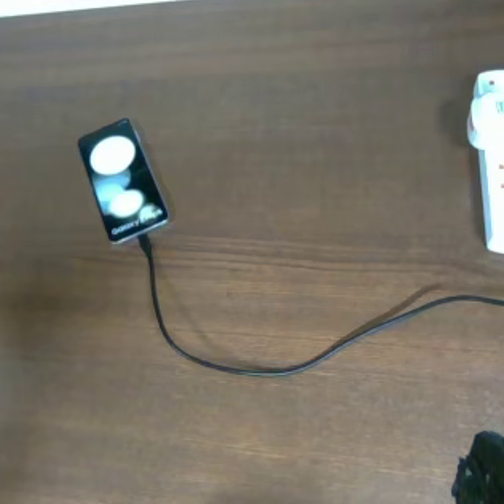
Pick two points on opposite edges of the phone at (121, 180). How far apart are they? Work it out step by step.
Real size ≈ 7.3 cm
Edges: (93, 192), (151, 169)
Apparent size = √((151 − 93)² + (192 − 169)²) = 62 px
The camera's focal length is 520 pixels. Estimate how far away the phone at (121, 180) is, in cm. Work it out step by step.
Depth = focal length × real size / apparent size = 520 × 7.3 / 62 = 61.2 cm
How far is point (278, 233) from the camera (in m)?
0.539
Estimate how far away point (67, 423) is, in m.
0.491
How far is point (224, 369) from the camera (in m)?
0.481
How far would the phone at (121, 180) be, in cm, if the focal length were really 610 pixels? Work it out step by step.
Depth = focal length × real size / apparent size = 610 × 7.3 / 62 = 71.8 cm
